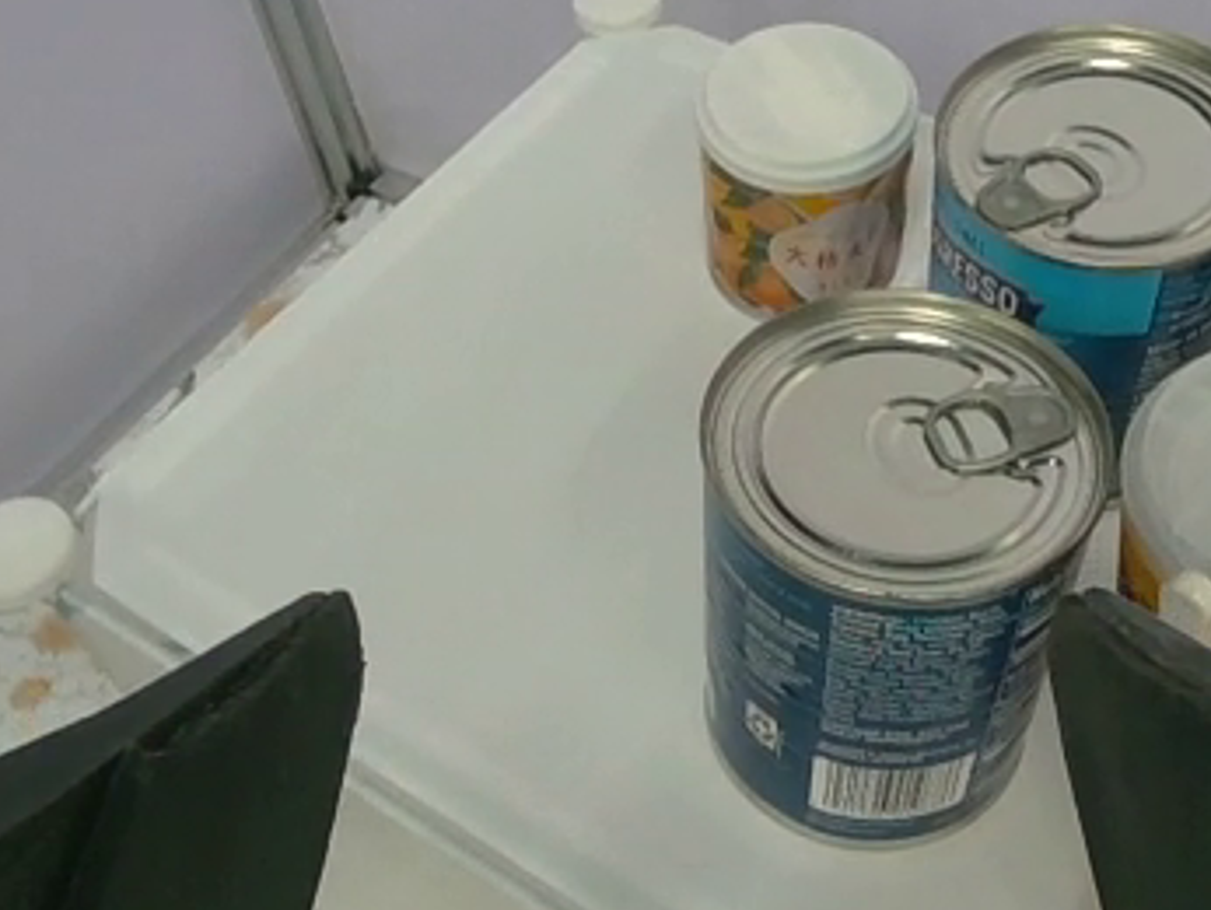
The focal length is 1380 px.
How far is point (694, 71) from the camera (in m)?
0.52
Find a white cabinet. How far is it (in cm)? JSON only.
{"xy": [460, 390], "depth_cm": 43.4}
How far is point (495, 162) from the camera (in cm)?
49.3
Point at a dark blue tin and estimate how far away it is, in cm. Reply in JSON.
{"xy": [908, 568], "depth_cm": 26.7}
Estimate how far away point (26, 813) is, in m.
0.08
